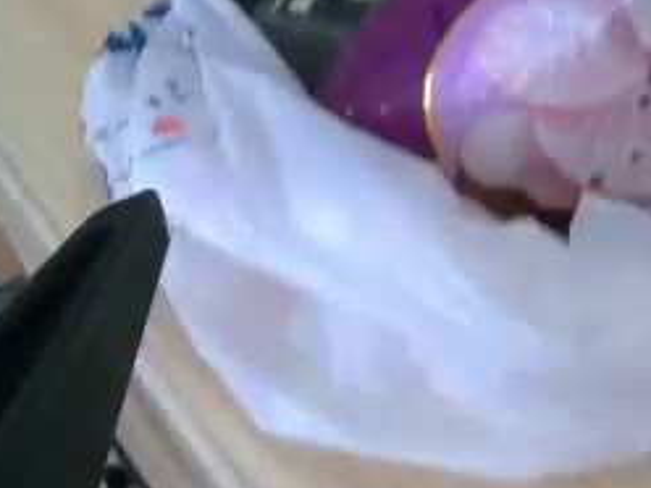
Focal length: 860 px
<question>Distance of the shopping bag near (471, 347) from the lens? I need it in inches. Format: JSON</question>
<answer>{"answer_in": 8.5}</answer>
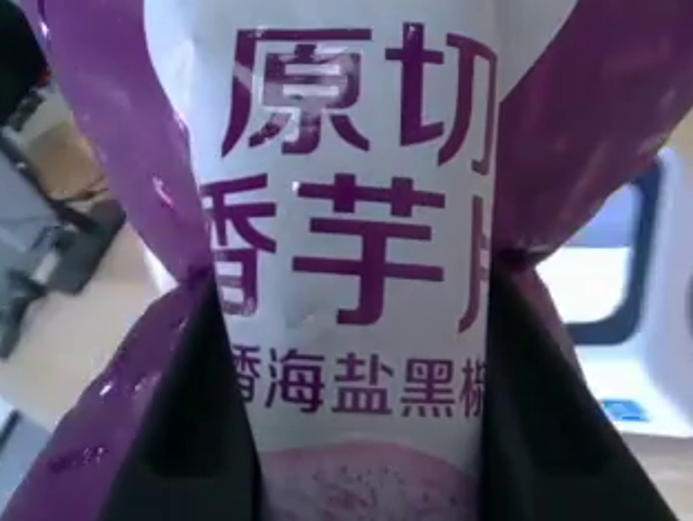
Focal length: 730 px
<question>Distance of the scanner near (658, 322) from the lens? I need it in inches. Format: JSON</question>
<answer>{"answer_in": 11.9}</answer>
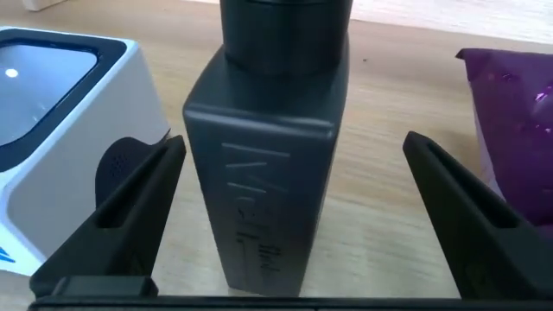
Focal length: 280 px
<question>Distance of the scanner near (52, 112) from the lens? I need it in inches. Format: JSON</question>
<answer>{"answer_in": 4.8}</answer>
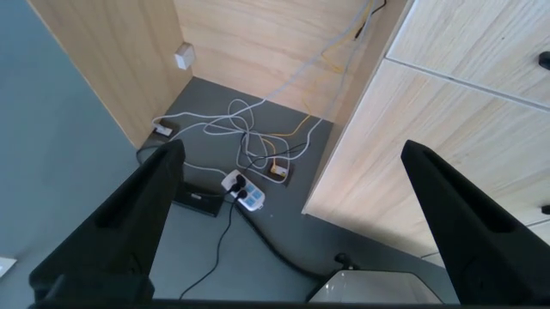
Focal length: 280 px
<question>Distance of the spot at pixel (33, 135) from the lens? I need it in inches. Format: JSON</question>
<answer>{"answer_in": 42.8}</answer>
